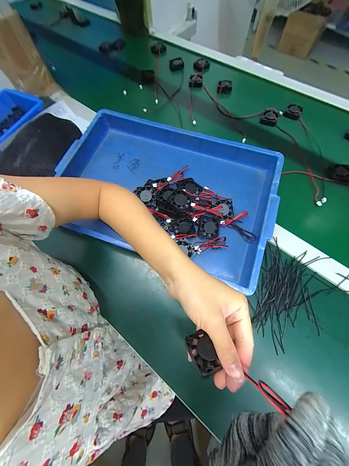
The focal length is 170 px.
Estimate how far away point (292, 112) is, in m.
0.445
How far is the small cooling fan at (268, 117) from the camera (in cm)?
44.9
